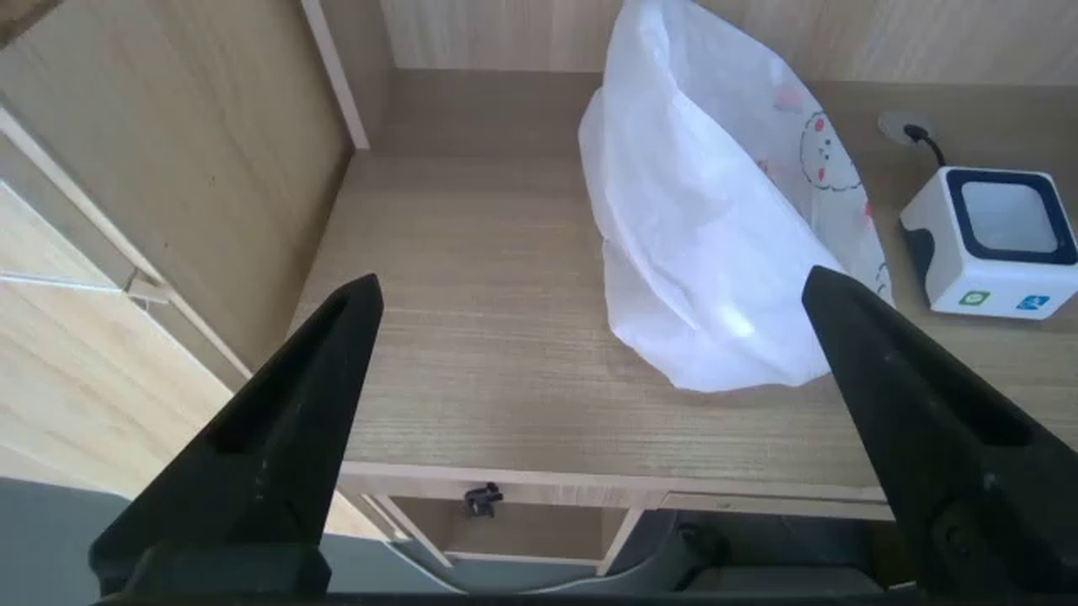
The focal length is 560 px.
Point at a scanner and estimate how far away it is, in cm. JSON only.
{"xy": [994, 236], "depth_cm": 42.5}
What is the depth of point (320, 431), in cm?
9.5
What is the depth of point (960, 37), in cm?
57.5
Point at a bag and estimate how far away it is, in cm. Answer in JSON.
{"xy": [708, 219], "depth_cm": 36.8}
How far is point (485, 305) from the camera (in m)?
0.457
